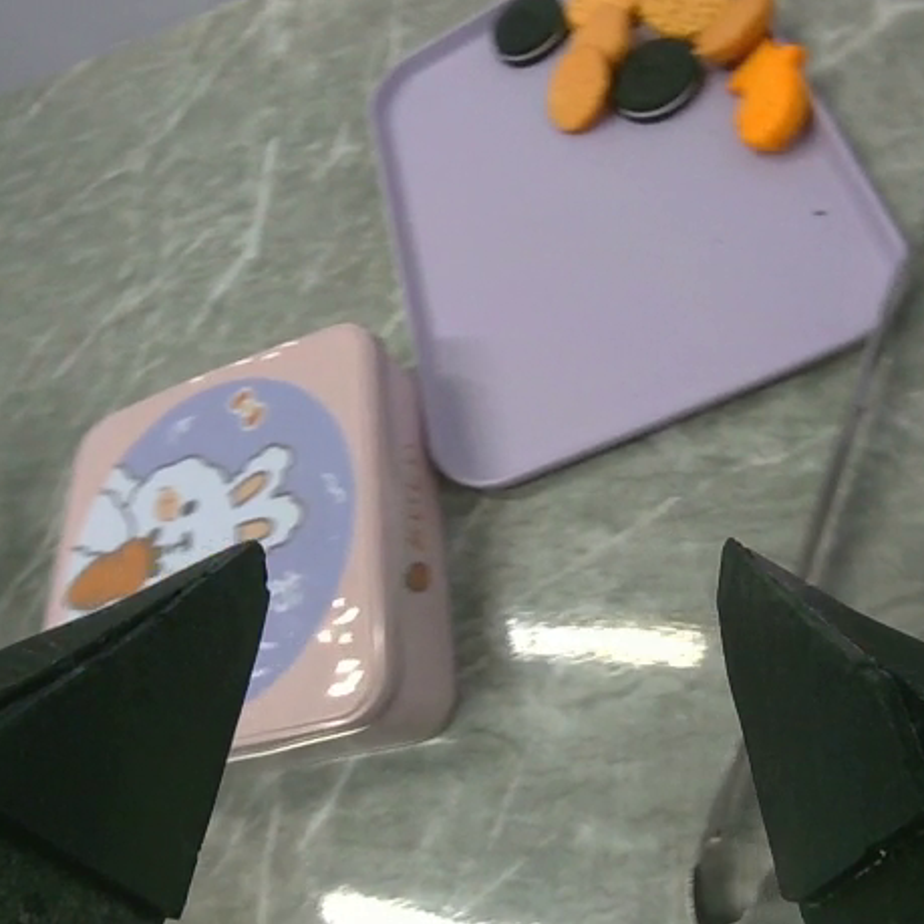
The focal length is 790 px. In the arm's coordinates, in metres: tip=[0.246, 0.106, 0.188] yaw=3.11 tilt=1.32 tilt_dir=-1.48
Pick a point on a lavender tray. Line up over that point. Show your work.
Lavender tray: at (608, 280)
Spot straight below the gripper: (712, 691)
Gap right in the picture ≈ -0.030 m
Gap up in the picture ≈ 0.192 m
Picture right, in the arm's axes = (cos(yaw), sin(yaw)) = (cos(3.11), sin(3.11)) = (-1.000, 0.032)
Picture up, in the arm's axes = (-sin(yaw), cos(yaw)) = (-0.032, -1.000)
Move = gap right · picture right + gap up · picture up = -0.030 · (-1.000, 0.032) + 0.192 · (-0.032, -1.000) = (0.024, -0.193) m
Goal = tip + move = (0.246, 0.106) + (0.024, -0.193) = (0.270, -0.087) m
Length of the move = √(0.024² + (-0.193)²) = 0.194 m
Lined up to begin with (within 0.02 m)? 0.194 ≥ 0.02, so no
